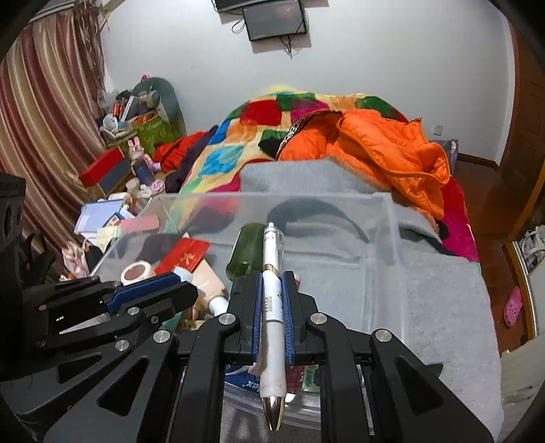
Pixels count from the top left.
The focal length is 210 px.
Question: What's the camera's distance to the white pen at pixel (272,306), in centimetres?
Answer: I'd say 10.1 centimetres.

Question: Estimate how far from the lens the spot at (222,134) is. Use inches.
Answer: Somewhere near 26.3 inches.

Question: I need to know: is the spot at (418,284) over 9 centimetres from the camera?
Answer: yes

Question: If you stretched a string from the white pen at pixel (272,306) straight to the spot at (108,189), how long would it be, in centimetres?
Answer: About 120.9 centimetres, straight-line.

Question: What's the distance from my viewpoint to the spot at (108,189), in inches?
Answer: Its depth is about 35.3 inches.

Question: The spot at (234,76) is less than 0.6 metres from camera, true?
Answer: no

